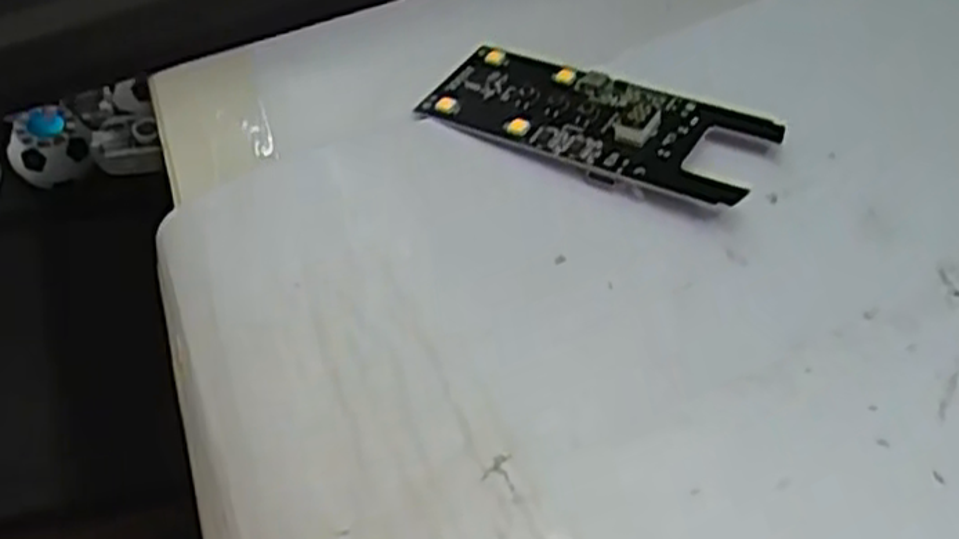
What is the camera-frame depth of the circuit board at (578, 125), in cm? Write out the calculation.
Opposite edges: (419, 102), (748, 194)
Real size across the line of sight ≈ 9.9 cm
Size in pixels = √((748 − 419)² + (194 − 102)²) = 342 px
Focal length ≈ 970 px
Distance = focal length × real size ÷ size in pixels = 970 × 9.9 ÷ 342 = 28.1 cm
